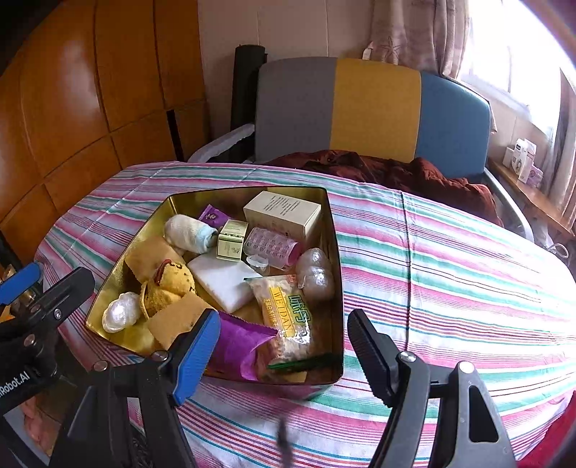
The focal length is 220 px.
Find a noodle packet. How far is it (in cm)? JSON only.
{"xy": [288, 310], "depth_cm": 20.5}
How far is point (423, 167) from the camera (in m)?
0.61
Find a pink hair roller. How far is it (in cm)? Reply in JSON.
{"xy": [270, 247], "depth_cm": 27.1}
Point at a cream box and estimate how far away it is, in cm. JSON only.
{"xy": [284, 212], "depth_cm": 28.1}
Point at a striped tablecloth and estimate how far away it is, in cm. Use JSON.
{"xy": [450, 252], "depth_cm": 29.7}
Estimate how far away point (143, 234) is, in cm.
28.7
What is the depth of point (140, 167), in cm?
65.2
